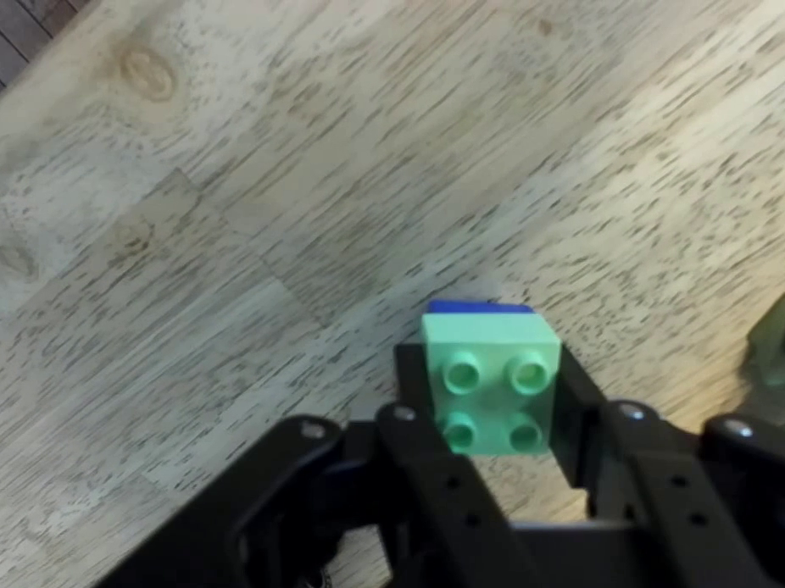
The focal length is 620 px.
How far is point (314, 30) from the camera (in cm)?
15.9
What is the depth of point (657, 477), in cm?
9.8
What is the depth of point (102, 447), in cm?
20.2
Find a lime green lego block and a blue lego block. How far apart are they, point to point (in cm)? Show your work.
Lime green lego block: pixel (494, 385), depth: about 15.1 cm
Blue lego block: pixel (481, 307), depth: about 18.0 cm
Gap across the image: about 1.9 cm
Depth gap = 18.0 - 15.1 = 2.9 cm
Total distance = sqrt(gap across the image^2 + depth gap^2) = sqrt(1.9^2 + 2.9^2) = 3.5 cm
